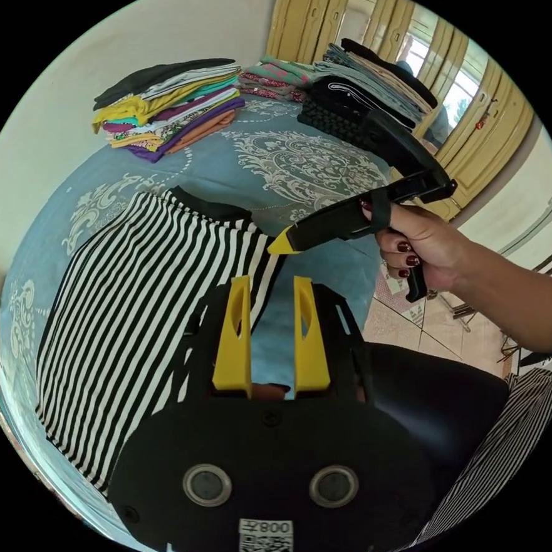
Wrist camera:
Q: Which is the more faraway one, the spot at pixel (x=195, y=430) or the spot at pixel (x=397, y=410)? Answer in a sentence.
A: Of the spot at pixel (x=195, y=430) and the spot at pixel (x=397, y=410), the camera is farther from the spot at pixel (x=397, y=410).
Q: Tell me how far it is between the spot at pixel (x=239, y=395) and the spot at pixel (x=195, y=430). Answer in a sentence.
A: The actual distance between the spot at pixel (x=239, y=395) and the spot at pixel (x=195, y=430) is close to 0.9 in.
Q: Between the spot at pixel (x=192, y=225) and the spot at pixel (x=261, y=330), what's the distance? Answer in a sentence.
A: The distance separating the spot at pixel (x=192, y=225) and the spot at pixel (x=261, y=330) is roughly 8.6 in.
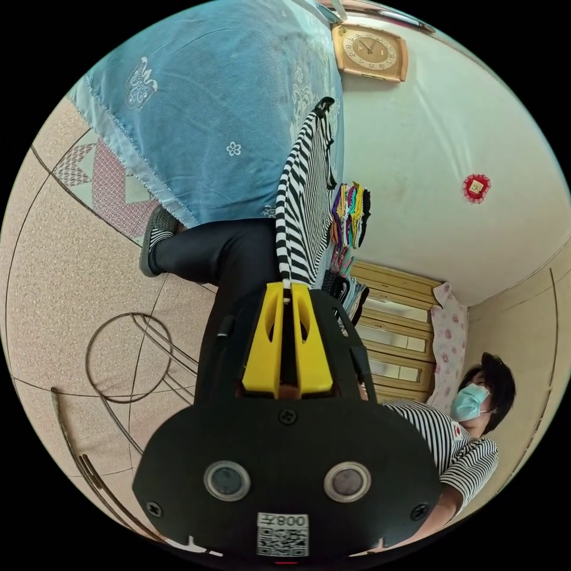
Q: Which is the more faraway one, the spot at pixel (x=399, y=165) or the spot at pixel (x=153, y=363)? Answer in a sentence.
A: Of the spot at pixel (x=399, y=165) and the spot at pixel (x=153, y=363), the camera is farther from the spot at pixel (x=399, y=165).
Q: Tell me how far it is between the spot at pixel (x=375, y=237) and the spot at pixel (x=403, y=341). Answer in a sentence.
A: The actual distance between the spot at pixel (x=375, y=237) and the spot at pixel (x=403, y=341) is close to 59.9 in.
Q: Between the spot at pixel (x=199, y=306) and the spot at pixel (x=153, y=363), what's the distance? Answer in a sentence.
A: The distance separating the spot at pixel (x=199, y=306) and the spot at pixel (x=153, y=363) is roughly 17.8 in.
